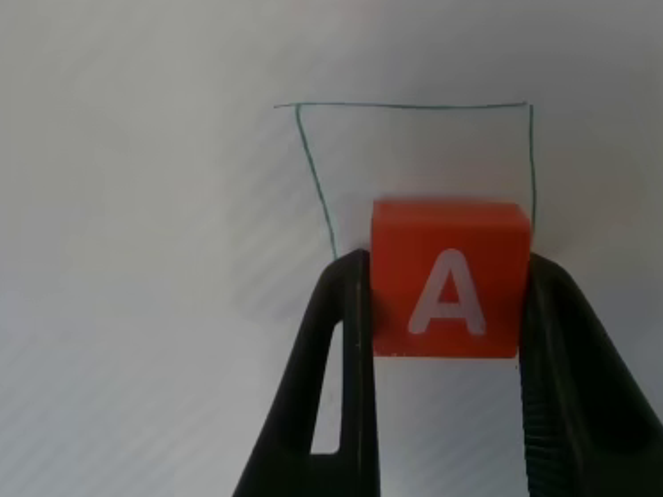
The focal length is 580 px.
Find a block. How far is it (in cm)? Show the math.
Position in the image: (447, 244)
Opposite edges: (448, 355), (451, 200)
Span in the image = sqrt((451 - 448)^2 + (355 - 200)^2) = 155 px
Real span ≈ 3.1 cm
Distance from the camera = focal length * real span / span in the image = 580 * 3.1 / 155 = 11.6 cm
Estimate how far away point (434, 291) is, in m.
0.11
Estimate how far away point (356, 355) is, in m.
0.10
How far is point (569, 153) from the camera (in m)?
0.12
